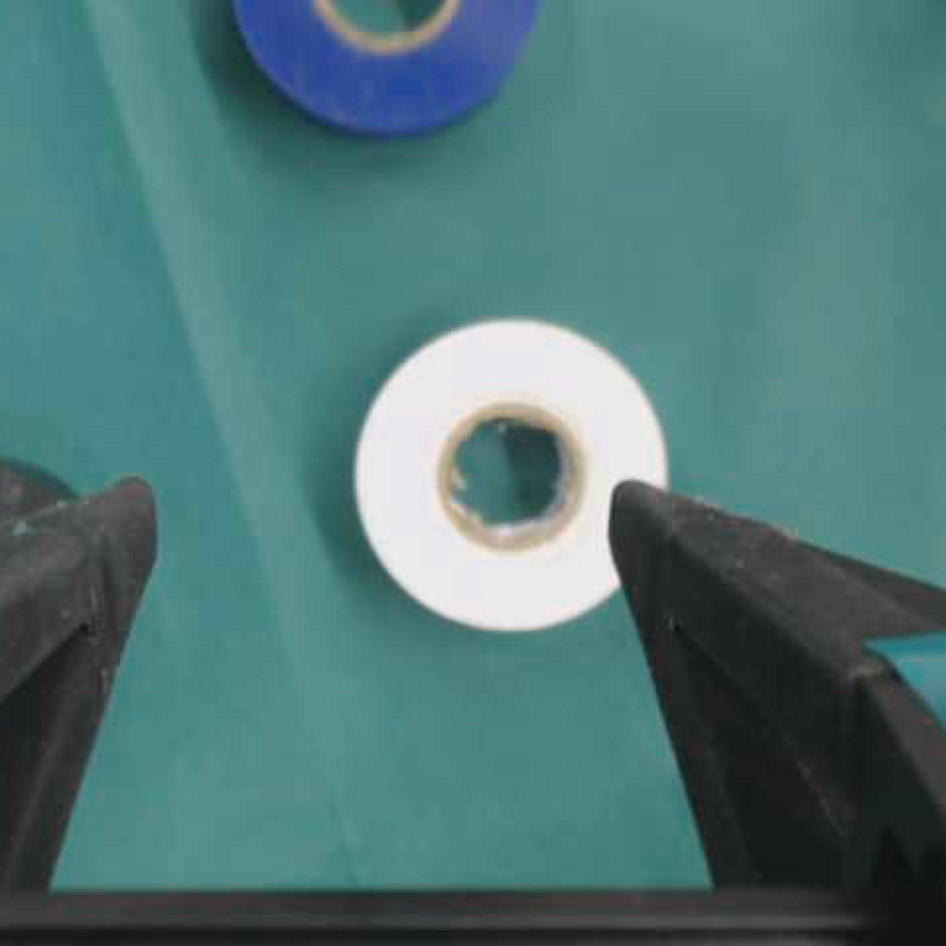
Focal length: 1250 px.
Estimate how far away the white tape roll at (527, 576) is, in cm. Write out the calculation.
Physical size ≈ 7.8 cm
Edge pixels: (440, 614), (571, 331)
Size in the image = √((571 − 440)² + (614 − 331)²) = 312 px
Distance = focal length × physical size / size in the image = 1250 × 7.8 / 312 = 31.2 cm
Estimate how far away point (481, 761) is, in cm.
33.8
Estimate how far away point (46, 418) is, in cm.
33.0
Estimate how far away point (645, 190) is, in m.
0.33
